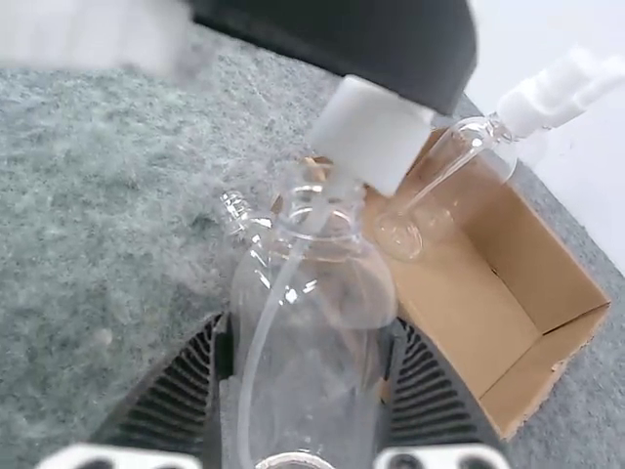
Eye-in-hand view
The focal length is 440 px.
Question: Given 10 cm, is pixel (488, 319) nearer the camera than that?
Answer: No.

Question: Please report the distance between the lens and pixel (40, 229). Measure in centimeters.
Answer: 20.6 cm.

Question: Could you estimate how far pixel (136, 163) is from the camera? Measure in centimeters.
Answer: 24.4 cm.

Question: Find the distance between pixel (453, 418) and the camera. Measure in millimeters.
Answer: 87 mm.

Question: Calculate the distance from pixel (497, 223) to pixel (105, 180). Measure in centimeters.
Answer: 24.7 cm.

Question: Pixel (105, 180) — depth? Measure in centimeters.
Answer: 23.3 cm.

